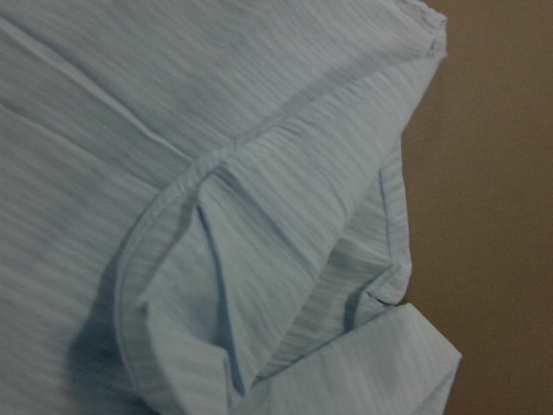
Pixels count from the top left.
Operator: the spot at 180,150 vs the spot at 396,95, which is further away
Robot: spot at 396,95
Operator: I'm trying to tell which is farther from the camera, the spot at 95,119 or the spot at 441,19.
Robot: spot at 441,19
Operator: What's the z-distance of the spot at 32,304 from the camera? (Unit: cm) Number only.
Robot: 13.4
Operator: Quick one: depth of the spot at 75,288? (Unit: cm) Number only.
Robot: 13.9
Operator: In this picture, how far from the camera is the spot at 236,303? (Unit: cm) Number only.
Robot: 15.1
